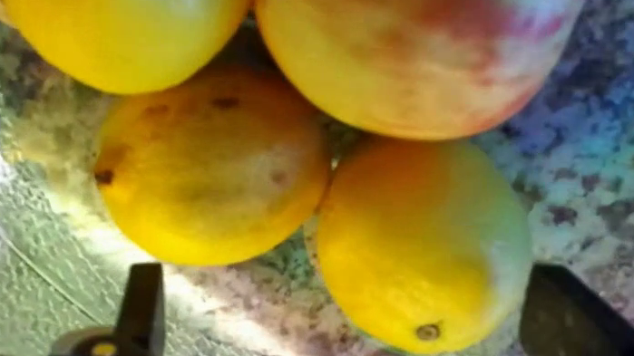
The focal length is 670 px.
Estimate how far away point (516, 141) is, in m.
0.218
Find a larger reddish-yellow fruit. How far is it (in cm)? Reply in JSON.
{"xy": [418, 18], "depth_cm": 12.5}
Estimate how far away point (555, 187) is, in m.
0.222
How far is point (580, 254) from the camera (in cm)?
23.1
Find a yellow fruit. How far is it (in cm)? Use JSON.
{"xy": [422, 229], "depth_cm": 16.5}
